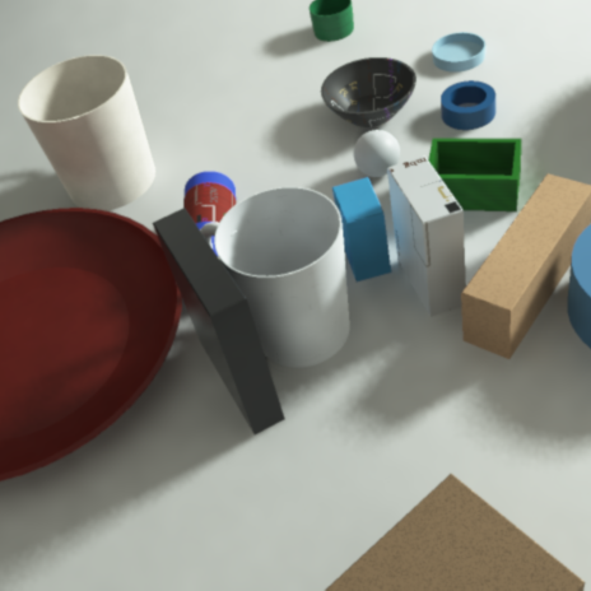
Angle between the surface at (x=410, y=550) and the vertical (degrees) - 90 degrees
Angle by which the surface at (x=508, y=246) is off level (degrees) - 0 degrees
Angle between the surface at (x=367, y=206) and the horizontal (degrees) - 0 degrees
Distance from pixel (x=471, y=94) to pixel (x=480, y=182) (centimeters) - 14.6 cm
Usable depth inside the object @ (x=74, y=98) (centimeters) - 10.2 cm
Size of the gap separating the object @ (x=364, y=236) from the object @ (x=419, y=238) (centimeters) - 0.8 cm
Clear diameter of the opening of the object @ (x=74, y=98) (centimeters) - 9.5 cm
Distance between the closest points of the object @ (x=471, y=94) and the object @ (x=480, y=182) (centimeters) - 5.4 cm
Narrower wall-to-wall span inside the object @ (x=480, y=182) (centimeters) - 4.1 cm
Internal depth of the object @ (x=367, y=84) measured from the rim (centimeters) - 2.8 cm
